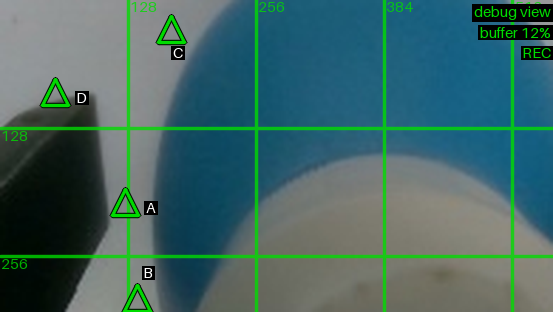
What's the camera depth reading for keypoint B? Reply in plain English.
25.4 centimeters, roughly.
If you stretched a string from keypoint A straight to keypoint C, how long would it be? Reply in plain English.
They're about 7.0 centimeters apart.
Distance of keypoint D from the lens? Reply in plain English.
Around 23.5 centimeters.
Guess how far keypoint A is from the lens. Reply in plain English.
Depth: 24.4 centimeters.
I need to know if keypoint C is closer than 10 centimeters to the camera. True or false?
False.
